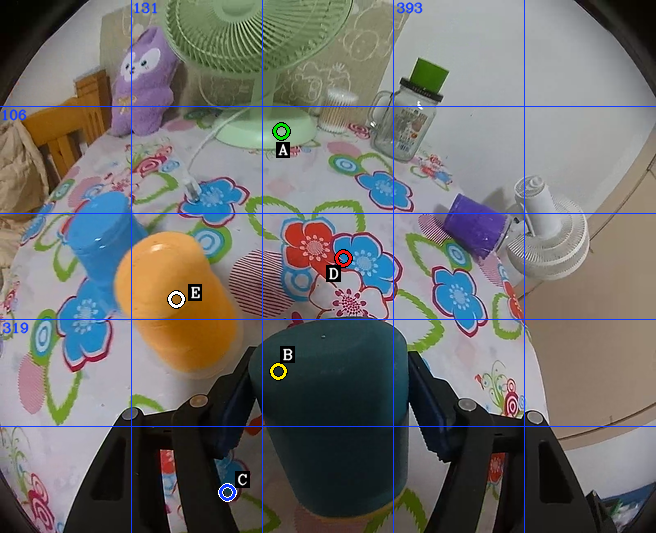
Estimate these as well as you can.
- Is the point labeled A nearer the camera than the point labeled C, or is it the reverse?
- The point labeled C is nearer.
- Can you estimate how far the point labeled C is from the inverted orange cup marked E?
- It's about 13.2 cm.
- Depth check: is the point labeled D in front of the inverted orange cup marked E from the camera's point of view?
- no
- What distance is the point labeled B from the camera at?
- Roughly 8.4 cm from the viewpoint.
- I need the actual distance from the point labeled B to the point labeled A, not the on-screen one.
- Straight line: 35.1 cm.
